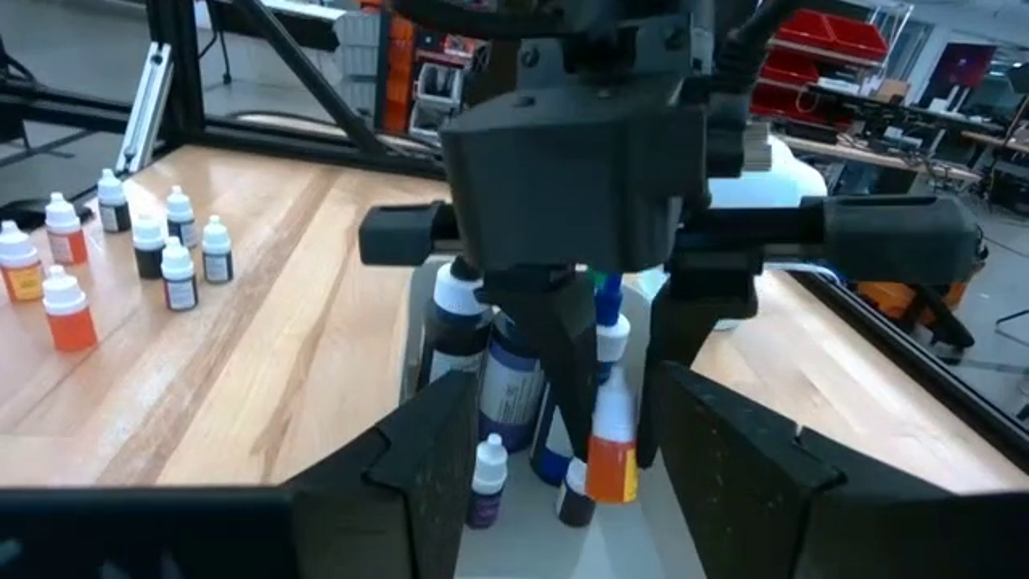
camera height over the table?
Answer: about 0.219 metres
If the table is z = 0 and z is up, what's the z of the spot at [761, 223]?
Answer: about 0.176 metres
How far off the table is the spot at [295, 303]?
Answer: about 0.000 metres
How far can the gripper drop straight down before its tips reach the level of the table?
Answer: about 0.152 metres
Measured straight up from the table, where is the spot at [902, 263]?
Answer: about 0.181 metres
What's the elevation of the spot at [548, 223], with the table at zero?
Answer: about 0.181 metres
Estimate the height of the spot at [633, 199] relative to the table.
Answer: about 0.190 metres
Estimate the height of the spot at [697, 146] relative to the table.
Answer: about 0.202 metres
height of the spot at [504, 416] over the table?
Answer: about 0.029 metres
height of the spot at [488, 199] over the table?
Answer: about 0.183 metres
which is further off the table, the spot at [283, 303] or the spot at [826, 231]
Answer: the spot at [826, 231]
